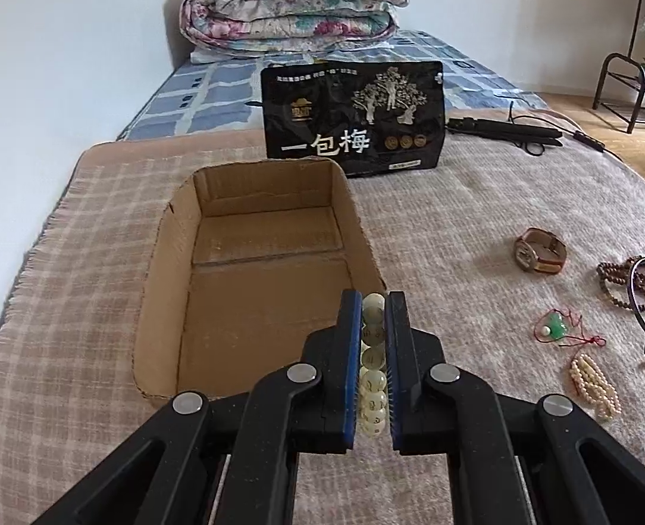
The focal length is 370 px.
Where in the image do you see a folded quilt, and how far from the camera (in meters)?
(291, 5), 0.946 meters

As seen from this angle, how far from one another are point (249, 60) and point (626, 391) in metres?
1.204

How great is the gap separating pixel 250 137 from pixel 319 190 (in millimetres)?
231

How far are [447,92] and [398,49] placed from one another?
0.497 metres

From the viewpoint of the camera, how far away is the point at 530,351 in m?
0.273

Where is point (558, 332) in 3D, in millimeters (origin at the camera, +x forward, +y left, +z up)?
(280, -209, -72)

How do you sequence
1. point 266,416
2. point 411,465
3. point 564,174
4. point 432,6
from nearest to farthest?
point 266,416 < point 411,465 < point 564,174 < point 432,6

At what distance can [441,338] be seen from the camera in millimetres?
293

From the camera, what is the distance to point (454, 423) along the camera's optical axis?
0.241 feet

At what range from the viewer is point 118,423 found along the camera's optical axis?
0.793 feet

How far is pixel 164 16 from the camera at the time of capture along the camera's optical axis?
34.25 inches

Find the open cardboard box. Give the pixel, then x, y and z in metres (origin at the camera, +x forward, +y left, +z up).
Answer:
(172,261), at (0.319, 0.138, -0.003)

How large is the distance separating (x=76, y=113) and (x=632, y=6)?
2.817m

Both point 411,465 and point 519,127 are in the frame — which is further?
point 519,127

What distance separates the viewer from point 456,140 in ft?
1.790

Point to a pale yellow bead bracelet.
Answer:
[373, 369]

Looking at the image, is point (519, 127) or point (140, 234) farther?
point (519, 127)

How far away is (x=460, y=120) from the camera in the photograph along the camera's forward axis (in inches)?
22.17

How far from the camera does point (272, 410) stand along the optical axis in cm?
7.4

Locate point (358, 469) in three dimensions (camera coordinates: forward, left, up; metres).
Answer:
(0.225, -0.020, -0.144)
